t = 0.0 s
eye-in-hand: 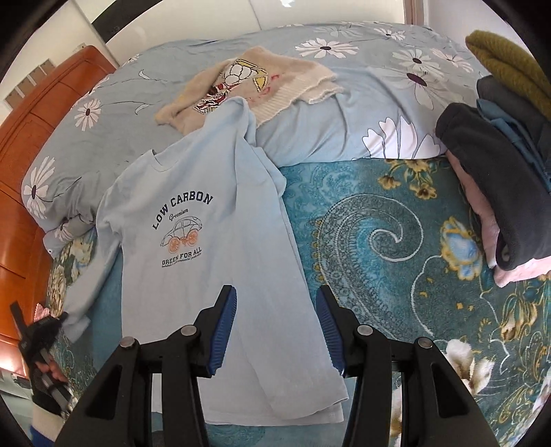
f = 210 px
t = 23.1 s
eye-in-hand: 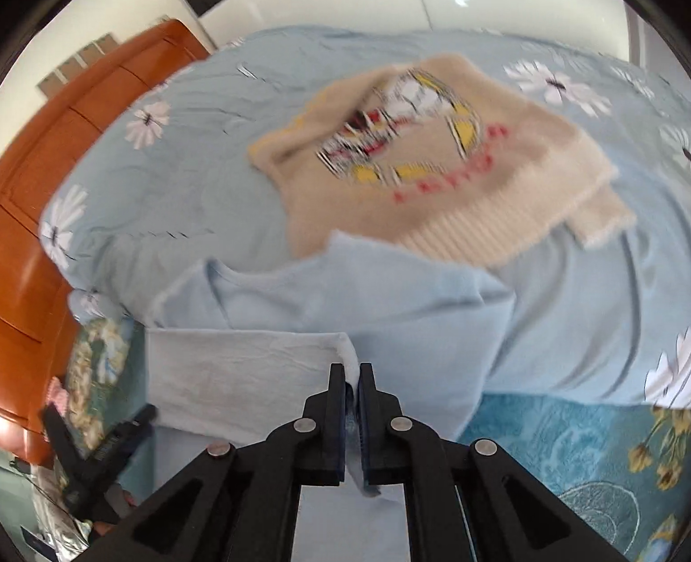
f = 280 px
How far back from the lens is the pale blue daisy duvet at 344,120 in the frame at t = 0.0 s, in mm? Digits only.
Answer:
272
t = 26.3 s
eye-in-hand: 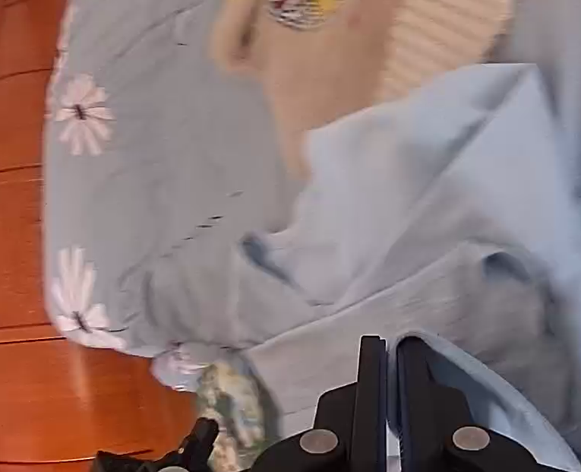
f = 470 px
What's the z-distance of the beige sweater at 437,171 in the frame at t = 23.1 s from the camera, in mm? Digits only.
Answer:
226
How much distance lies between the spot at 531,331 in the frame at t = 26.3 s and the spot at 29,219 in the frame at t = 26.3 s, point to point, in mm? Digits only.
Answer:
1034
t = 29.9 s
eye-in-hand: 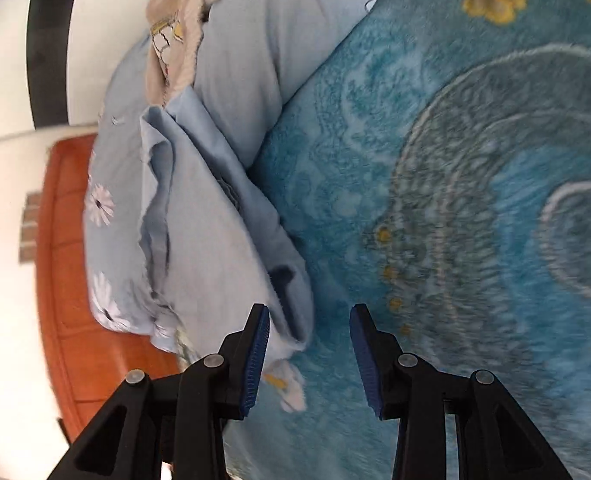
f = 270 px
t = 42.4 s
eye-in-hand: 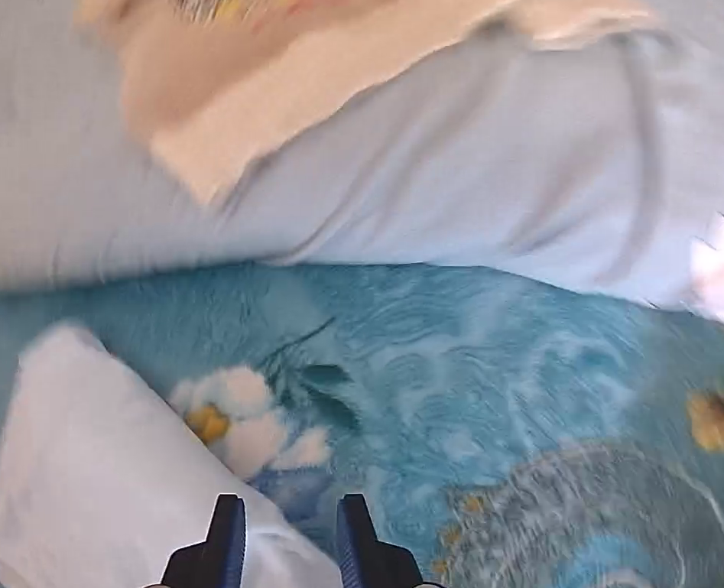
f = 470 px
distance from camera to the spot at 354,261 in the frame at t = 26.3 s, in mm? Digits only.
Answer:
227
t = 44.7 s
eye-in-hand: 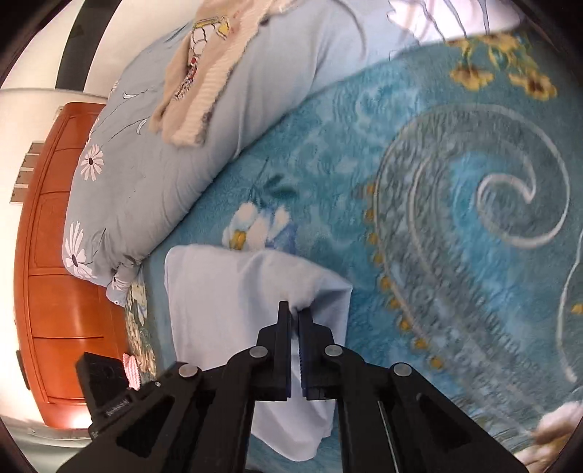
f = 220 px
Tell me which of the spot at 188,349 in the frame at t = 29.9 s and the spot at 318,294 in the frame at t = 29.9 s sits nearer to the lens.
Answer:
spot at 318,294 in the frame at t = 29.9 s
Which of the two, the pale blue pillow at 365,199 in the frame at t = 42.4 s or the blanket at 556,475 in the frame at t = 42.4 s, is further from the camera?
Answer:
pale blue pillow
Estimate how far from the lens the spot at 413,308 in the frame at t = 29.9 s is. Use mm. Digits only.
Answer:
102
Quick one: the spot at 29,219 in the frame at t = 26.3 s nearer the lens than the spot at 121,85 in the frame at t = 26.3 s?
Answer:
No
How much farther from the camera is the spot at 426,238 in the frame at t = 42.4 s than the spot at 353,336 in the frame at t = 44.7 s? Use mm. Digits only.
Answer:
70
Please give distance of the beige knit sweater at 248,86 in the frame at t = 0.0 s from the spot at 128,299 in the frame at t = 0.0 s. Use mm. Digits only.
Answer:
493
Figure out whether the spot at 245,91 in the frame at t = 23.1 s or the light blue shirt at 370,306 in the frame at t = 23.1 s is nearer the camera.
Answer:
light blue shirt at 370,306 in the frame at t = 23.1 s
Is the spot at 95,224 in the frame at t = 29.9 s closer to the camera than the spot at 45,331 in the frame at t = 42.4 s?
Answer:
No
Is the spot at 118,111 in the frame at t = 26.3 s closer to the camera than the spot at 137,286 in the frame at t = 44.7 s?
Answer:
No
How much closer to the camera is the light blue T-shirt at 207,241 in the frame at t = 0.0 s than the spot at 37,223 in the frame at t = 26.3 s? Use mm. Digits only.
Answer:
624
